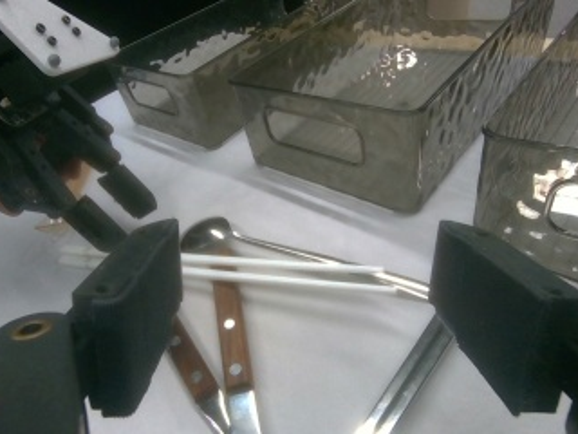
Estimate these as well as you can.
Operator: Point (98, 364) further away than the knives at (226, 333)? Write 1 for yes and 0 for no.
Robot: 0
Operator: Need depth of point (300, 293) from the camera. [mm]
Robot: 233 mm.
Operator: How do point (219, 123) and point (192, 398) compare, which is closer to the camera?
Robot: Point (192, 398).
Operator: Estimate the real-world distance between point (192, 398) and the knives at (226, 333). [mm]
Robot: 36 mm.
